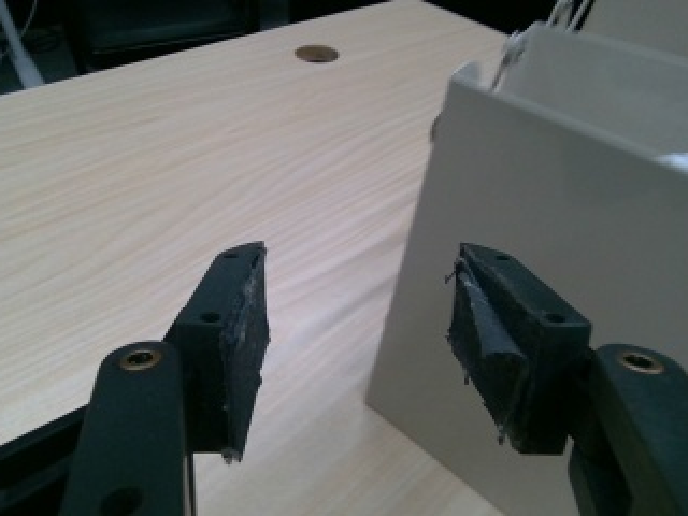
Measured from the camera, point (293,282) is 28.9 cm away.
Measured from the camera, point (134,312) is 26.1 cm away.
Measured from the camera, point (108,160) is 35.6 cm away.
